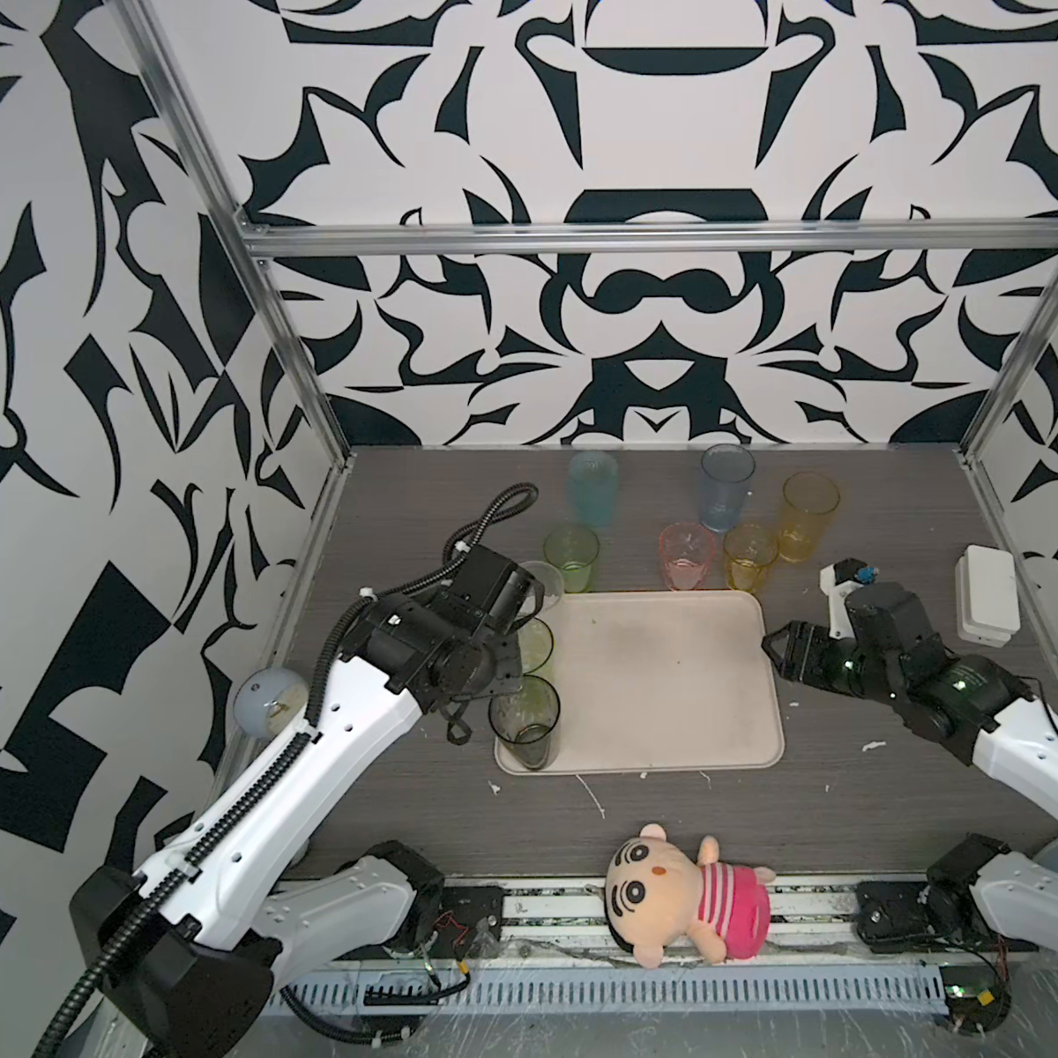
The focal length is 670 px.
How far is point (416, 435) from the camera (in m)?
1.269
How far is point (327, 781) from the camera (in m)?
0.437
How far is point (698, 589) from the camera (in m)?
1.023
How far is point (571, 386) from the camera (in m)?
1.181
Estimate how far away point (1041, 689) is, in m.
0.558
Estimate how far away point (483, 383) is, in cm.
117.7
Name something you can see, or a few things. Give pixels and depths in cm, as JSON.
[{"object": "teal plastic cup", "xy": [592, 473], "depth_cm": 110.1}, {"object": "short green plastic cup", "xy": [573, 550], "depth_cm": 104.6}, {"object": "pink plastic cup", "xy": [687, 550], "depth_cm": 98.7}, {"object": "beige plastic tray", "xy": [649, 683], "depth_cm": 94.8}, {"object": "dark grey plastic cup", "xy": [525, 721], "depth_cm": 87.5}, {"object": "cartoon boy plush doll", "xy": [660, 896], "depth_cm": 70.5}]
